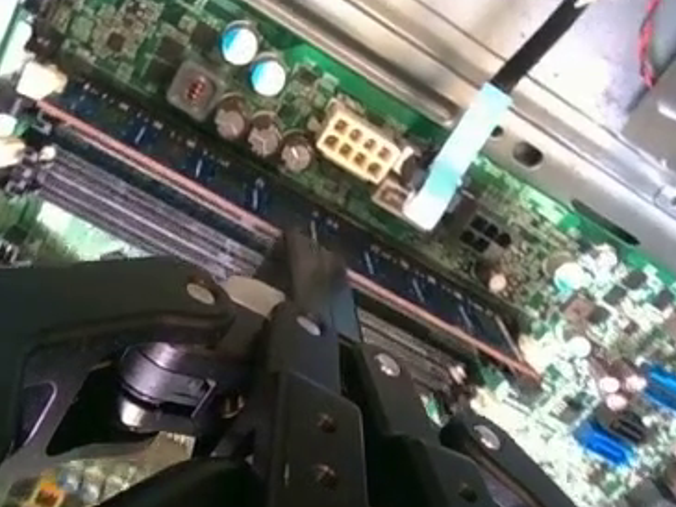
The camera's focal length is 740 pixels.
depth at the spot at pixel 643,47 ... 197mm
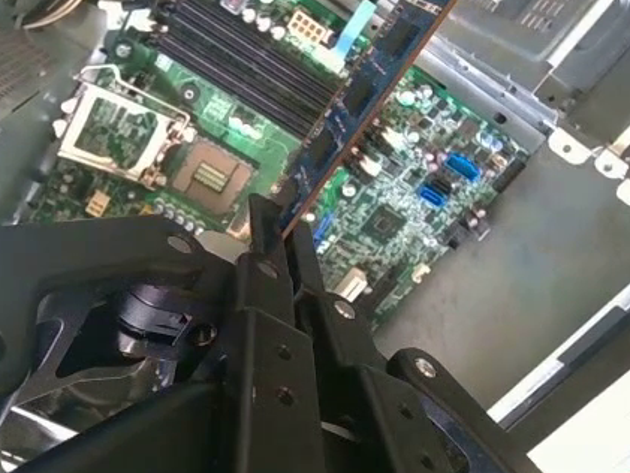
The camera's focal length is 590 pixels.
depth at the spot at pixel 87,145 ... 342mm
